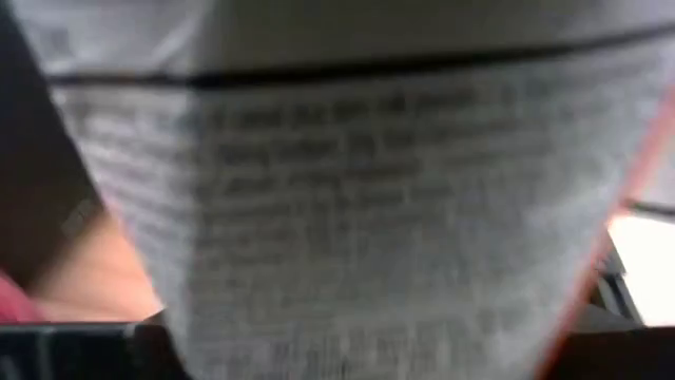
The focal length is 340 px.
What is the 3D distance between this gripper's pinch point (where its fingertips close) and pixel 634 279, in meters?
0.26

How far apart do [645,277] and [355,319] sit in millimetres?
306

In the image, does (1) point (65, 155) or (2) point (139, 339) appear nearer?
(2) point (139, 339)

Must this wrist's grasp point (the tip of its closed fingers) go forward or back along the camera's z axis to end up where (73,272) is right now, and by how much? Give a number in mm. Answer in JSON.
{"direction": "forward", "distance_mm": 132}

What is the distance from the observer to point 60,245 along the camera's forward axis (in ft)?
0.80

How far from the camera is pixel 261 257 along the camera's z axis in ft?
0.19

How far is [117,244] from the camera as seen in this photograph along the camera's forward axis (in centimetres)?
25.7

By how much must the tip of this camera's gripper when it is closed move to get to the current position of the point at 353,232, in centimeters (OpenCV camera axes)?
(-0.7, -1.2, -5.1)

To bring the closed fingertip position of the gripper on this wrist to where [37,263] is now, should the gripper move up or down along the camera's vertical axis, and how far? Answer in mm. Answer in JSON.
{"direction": "down", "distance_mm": 29}

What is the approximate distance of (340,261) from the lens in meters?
0.06

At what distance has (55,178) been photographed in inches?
9.25

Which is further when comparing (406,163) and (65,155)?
(65,155)

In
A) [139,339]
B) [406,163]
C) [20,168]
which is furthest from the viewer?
[20,168]

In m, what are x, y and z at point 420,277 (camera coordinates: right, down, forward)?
(0.015, 0.015, 0.060)

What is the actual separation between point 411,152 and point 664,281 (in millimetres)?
317

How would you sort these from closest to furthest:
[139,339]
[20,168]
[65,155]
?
[139,339]
[20,168]
[65,155]

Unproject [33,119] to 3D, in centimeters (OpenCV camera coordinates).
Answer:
(-18.8, -4.6, 21.2)

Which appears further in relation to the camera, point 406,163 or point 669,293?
point 669,293

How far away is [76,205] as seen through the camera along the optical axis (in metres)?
0.26

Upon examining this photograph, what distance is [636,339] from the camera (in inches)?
1.75

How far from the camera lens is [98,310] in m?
0.22

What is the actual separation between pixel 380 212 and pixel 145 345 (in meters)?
0.04

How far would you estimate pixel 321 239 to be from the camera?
5.8cm

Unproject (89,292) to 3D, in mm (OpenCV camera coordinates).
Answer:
(-167, 67, 231)

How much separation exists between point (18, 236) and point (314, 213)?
258 millimetres

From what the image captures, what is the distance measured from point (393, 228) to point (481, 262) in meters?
0.02
